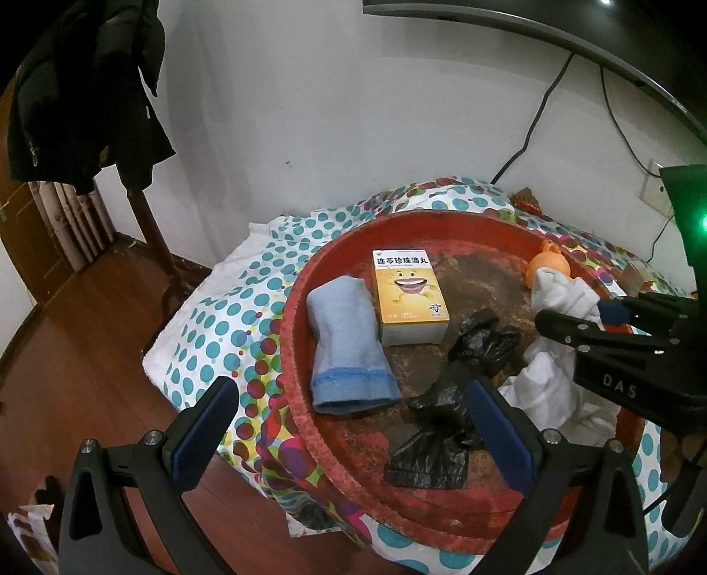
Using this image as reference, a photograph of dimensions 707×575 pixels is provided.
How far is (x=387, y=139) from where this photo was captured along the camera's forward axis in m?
0.439

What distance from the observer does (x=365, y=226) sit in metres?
0.266

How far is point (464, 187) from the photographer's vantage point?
36.3 centimetres

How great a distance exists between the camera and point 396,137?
42.9cm

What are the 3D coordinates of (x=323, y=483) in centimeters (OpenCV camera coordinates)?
(-1.8, 11.3, 14.0)

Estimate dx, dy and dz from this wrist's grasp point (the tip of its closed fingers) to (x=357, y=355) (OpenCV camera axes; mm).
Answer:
(3, -2, 27)

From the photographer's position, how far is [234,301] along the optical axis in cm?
38.6

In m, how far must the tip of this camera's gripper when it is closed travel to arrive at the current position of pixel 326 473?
0.054

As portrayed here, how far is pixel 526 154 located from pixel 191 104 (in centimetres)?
84.2

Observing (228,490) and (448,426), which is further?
(228,490)

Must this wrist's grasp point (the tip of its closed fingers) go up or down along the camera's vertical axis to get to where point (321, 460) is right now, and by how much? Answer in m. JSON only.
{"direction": "down", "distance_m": 0.043}

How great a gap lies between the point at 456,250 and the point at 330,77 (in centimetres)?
40.5

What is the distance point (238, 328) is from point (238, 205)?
537mm

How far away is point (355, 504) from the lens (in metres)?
0.102

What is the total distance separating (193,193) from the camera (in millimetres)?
794

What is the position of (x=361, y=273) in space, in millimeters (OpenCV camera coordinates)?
(9, -27, 270)

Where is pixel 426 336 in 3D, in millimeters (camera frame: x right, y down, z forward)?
(56, 28, 202)

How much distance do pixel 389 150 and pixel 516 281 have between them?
34.2cm

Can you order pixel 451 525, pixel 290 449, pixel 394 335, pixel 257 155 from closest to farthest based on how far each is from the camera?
pixel 451 525 < pixel 290 449 < pixel 394 335 < pixel 257 155

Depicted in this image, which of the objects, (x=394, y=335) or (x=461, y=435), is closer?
(x=461, y=435)

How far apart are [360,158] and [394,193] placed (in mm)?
106

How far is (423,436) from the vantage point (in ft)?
0.472

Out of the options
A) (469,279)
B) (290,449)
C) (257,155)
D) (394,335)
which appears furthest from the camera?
(257,155)

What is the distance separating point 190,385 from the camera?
31.6 centimetres

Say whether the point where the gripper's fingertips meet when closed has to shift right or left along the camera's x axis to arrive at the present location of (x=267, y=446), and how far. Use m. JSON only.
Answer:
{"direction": "left", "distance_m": 0.058}

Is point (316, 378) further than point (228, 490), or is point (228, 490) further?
point (228, 490)

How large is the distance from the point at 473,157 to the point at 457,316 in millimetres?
328
